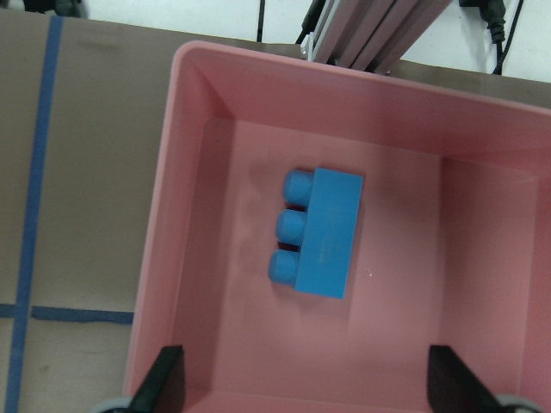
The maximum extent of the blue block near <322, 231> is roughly 10.3 centimetres.
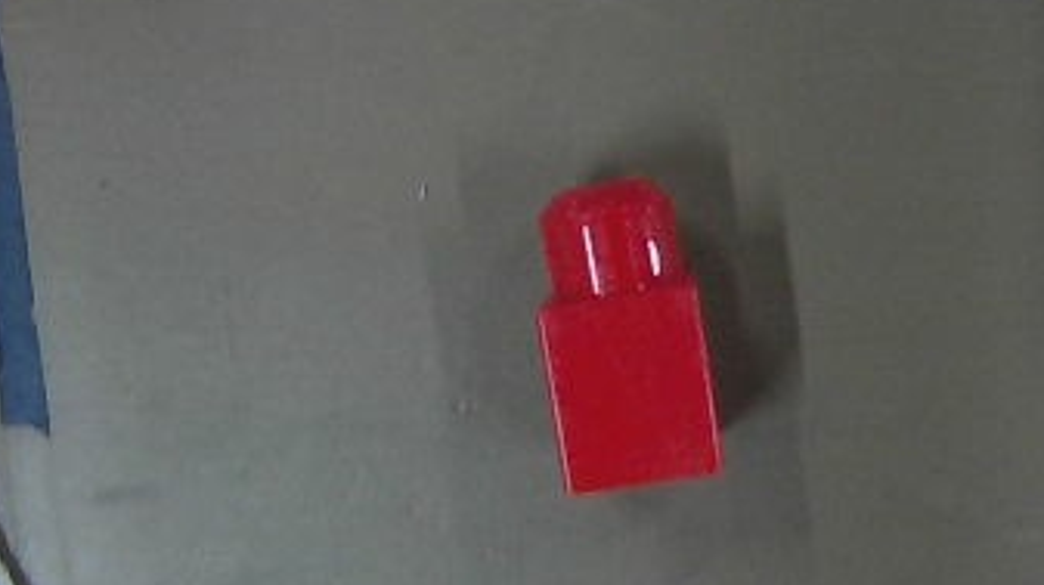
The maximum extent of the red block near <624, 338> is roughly 5.8 centimetres.
